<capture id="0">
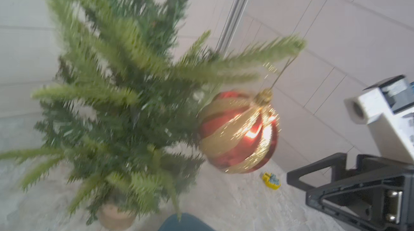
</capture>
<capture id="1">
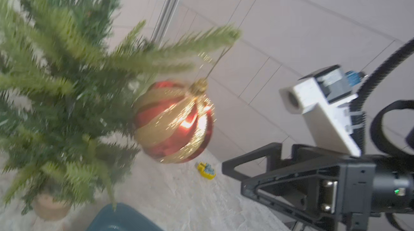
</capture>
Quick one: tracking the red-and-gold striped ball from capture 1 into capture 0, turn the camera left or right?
right
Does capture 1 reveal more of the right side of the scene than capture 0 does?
yes
